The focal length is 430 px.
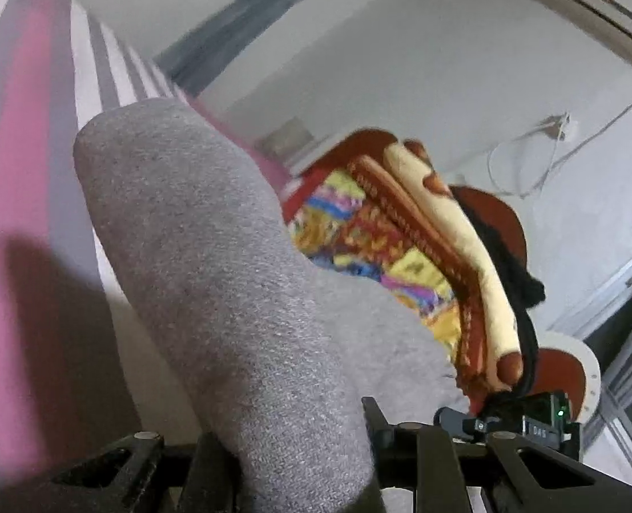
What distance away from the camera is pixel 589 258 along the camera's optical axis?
1206 mm

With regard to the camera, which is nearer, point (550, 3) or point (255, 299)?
point (255, 299)

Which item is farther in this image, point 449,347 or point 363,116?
point 363,116

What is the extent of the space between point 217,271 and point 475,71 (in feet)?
6.024

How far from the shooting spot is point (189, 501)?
65mm

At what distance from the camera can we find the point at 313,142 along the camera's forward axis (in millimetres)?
1748

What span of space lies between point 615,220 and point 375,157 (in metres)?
0.902

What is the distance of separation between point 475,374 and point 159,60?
170.4cm

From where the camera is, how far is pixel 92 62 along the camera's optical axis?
0.564m

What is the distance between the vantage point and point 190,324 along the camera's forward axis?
10.3 cm

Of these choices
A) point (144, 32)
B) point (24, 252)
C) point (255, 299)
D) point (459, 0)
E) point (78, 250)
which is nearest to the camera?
point (255, 299)

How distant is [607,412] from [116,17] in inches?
87.18

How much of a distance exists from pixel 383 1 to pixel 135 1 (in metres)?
1.267

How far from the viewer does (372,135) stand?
158.9 cm

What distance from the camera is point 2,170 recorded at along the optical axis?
235mm

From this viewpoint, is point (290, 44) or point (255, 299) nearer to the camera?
point (255, 299)

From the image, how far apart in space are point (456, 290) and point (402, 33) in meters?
1.527

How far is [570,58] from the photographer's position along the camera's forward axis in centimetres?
143.2

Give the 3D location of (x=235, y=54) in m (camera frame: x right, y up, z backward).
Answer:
(-0.365, 0.928, -1.752)

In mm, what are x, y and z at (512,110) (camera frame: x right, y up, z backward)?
(764, 594, -1475)

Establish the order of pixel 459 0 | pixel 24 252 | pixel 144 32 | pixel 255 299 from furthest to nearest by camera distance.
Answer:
pixel 459 0 → pixel 144 32 → pixel 24 252 → pixel 255 299

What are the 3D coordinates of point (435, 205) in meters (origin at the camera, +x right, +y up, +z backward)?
(0.260, 0.116, -0.896)

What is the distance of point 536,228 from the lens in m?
1.309
